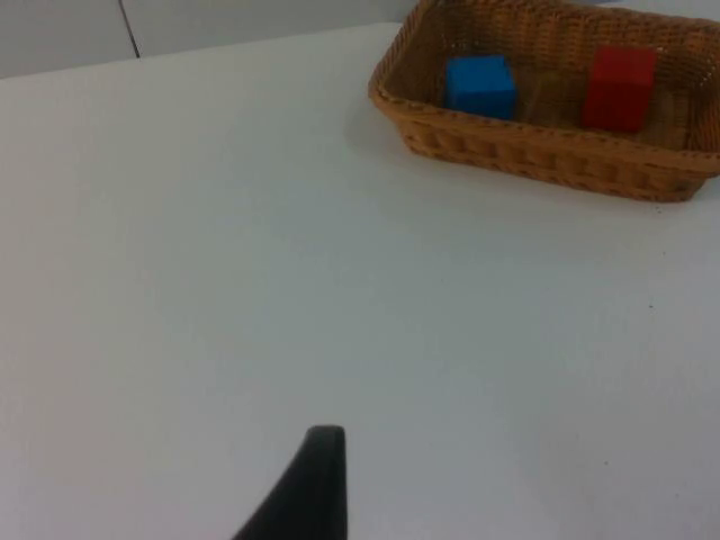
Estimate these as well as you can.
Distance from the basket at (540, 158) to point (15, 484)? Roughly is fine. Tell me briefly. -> Straight-line distance, point (15, 484) to the basket at (540, 158): 43 centimetres.
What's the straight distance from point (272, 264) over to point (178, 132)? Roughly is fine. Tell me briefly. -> Measured in 3D, the distance from point (272, 264) to point (178, 132) is 20 centimetres.
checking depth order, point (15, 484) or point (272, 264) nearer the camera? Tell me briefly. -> Comparing point (15, 484) with point (272, 264), the nearer to the camera is point (15, 484).
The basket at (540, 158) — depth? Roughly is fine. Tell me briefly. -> In camera coordinates, the basket at (540, 158) has a depth of 55 centimetres.
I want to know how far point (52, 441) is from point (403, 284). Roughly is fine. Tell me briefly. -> As the crow flies, point (52, 441) to point (403, 284) is 26 centimetres.
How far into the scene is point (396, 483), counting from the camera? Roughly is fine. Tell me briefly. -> Looking through the camera, point (396, 483) is about 41 centimetres away.
